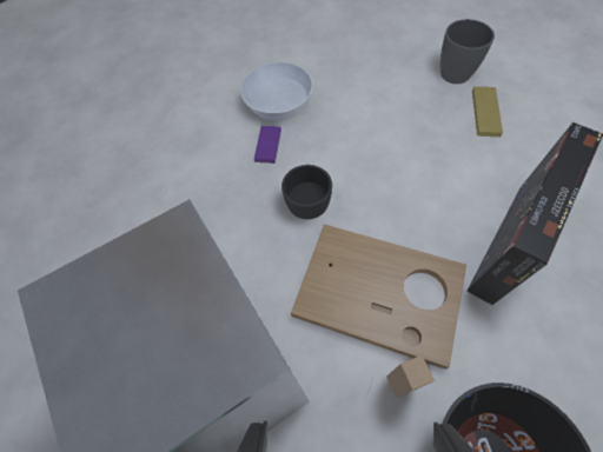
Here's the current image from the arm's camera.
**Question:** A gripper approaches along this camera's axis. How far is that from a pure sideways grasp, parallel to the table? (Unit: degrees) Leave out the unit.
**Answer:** 61

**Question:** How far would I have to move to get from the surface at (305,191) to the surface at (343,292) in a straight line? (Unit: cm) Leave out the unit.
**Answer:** 13.2

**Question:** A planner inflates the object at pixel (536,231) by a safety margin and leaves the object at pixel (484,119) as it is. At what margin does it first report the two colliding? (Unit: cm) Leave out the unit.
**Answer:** 7.7

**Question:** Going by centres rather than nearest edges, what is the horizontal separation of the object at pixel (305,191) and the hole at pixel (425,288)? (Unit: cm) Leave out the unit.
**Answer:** 16.3

